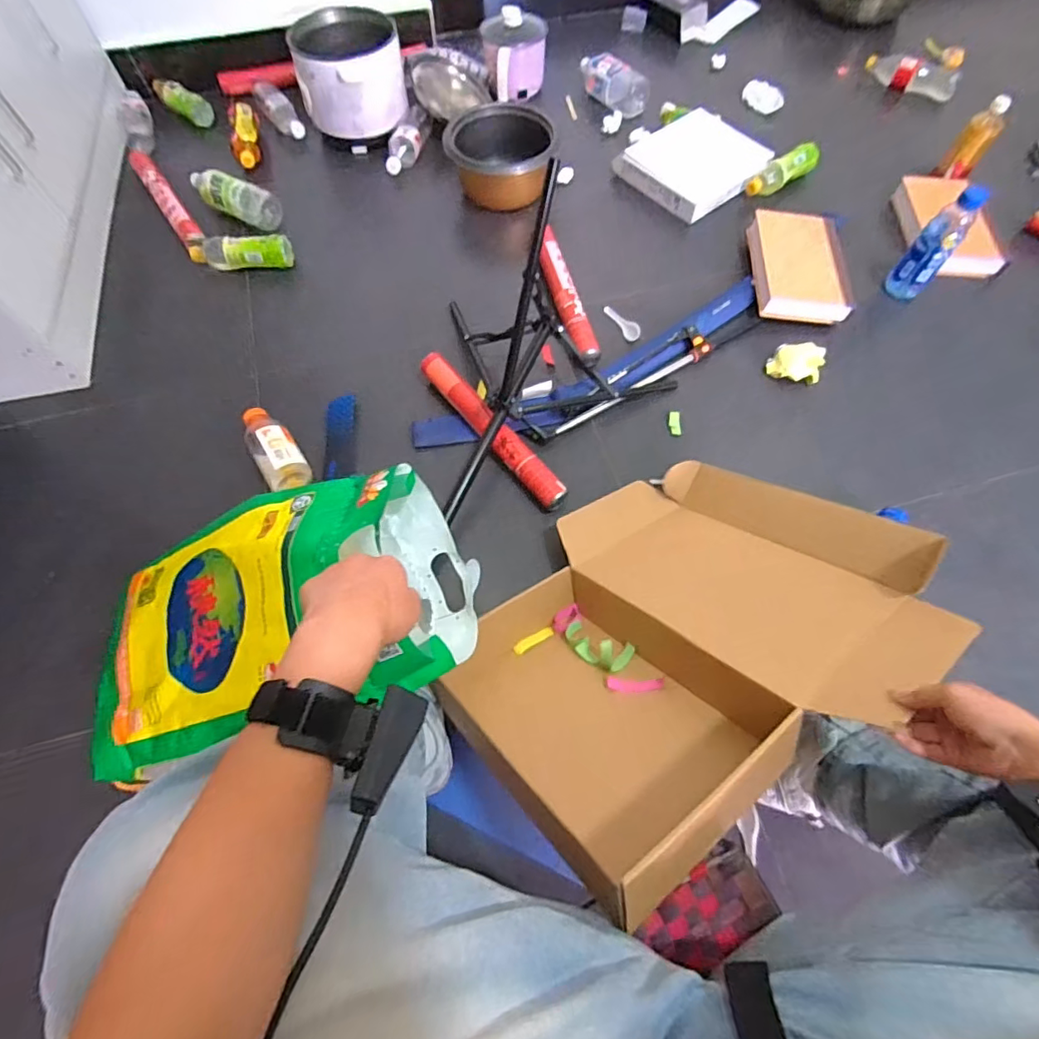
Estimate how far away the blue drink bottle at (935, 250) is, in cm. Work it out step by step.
Edges: (983, 187), (892, 298)
Actual size ≈ 28.2 cm
Size in the image = √((983 − 892)² + (298 − 187)²) = 144 px
Focal length ≈ 520 px
Depth = focal length × actual size ÷ size in the image = 520 × 28.2 ÷ 144 = 101.8 cm
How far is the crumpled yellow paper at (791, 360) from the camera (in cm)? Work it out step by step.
Edges: (765, 363), (825, 363)
Actual size ≈ 11.5 cm
Size in the image = 825 − 765 = 60 px
Depth = focal length × actual size ÷ size in the image = 520 × 11.5 ÷ 60 = 99.7 cm
